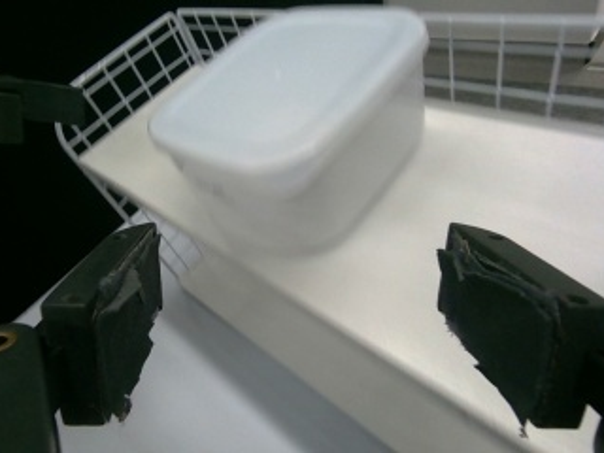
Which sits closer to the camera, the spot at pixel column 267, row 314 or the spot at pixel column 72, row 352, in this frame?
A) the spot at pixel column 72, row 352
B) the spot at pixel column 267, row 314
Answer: A) the spot at pixel column 72, row 352
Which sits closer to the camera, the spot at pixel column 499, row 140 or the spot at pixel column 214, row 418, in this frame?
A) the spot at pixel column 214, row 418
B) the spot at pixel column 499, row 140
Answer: B) the spot at pixel column 499, row 140
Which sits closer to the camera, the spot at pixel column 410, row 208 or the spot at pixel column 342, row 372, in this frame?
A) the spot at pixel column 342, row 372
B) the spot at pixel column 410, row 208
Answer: B) the spot at pixel column 410, row 208
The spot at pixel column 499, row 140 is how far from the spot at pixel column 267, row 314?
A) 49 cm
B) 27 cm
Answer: B) 27 cm
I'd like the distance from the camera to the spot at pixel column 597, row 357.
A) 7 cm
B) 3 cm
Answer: A) 7 cm
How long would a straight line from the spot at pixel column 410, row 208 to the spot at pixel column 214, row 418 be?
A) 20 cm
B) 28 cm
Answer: B) 28 cm
